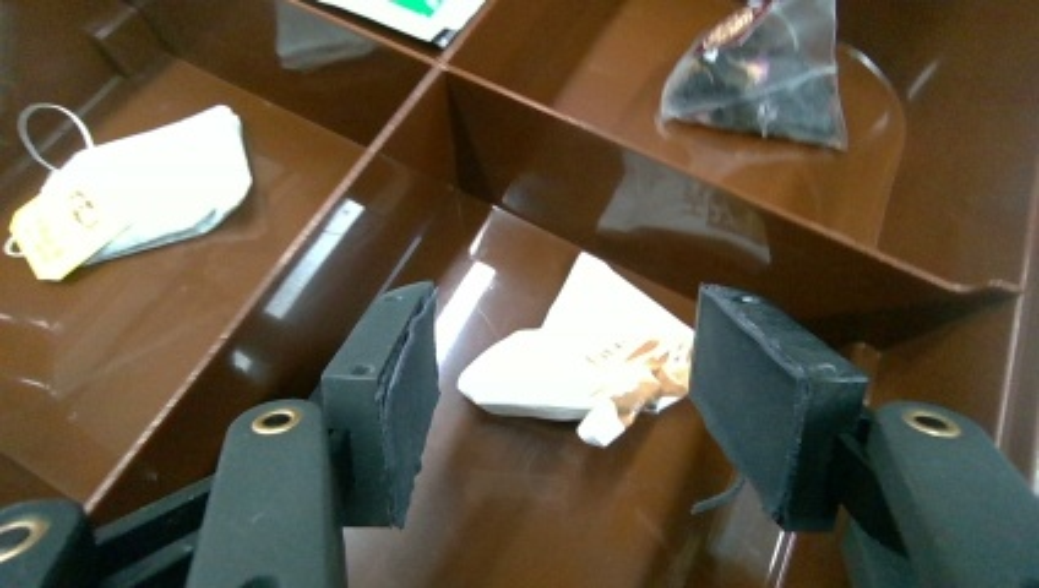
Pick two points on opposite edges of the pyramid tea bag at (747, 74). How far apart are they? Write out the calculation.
True span ≈ 4.9 cm
Endpoints: (670, 74), (836, 74)
Span in pixels = 836 - 670 = 166 px
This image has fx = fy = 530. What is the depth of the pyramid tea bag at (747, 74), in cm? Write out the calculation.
Distance = focal length * true span / span in pixels = 530 * 4.9 / 166 = 15.6 cm
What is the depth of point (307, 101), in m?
0.165
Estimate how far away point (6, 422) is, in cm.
13.5
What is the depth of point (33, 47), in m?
0.155
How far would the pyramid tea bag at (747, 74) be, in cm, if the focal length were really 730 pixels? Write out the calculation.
Distance = focal length * true span / span in pixels = 730 * 4.9 / 166 = 21.5 cm
